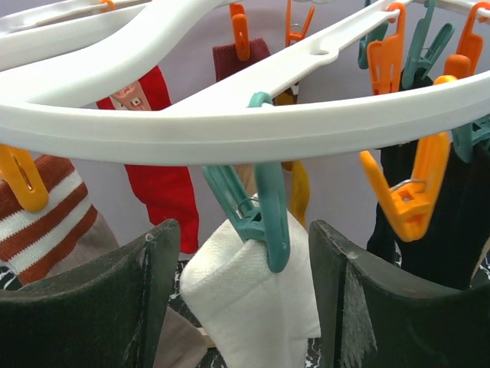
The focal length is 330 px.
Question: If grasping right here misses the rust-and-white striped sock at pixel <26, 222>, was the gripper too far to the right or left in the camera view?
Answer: right

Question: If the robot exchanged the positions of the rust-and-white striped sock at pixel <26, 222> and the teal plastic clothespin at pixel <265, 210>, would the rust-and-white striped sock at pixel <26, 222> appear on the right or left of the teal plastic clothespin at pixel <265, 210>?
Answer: right

